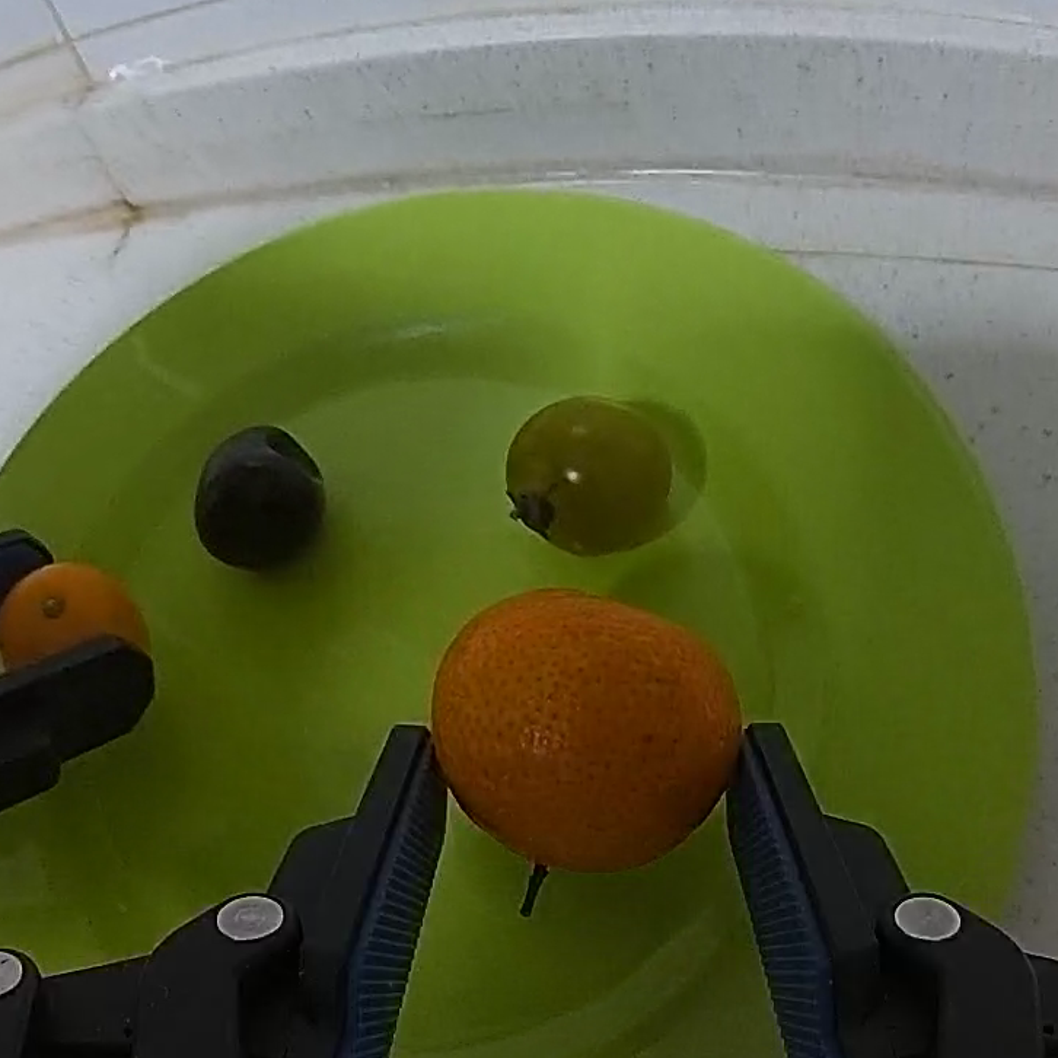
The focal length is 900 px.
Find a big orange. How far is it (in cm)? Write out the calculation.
Position in the image: (585, 725)
Endpoints: (433, 690), (727, 780)
Apparent size = sqrt((727 - 433)^2 + (780 - 690)^2) = 307 px
Real size ≈ 3.7 cm
Distance from the camera = focal length * real size / apparent size = 900 * 3.7 / 307 = 10.8 cm
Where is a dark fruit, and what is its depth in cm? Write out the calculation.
Position in the image: (261, 481)
Endpoints: (259, 426), (259, 570)
Apparent size = 570 - 426 = 144 px
Real size ≈ 2.7 cm
Distance from the camera = focal length * real size / apparent size = 900 * 2.7 / 144 = 16.9 cm
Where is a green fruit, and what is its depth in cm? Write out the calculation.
Position in the image: (592, 468)
Endpoints: (506, 475), (675, 475)
Apparent size = 675 - 506 = 169 px
Real size ≈ 2.8 cm
Distance from the camera = focal length * real size / apparent size = 900 * 2.8 / 169 = 14.9 cm
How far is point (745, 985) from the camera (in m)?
0.115
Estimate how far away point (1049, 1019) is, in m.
0.065
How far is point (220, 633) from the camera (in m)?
0.168
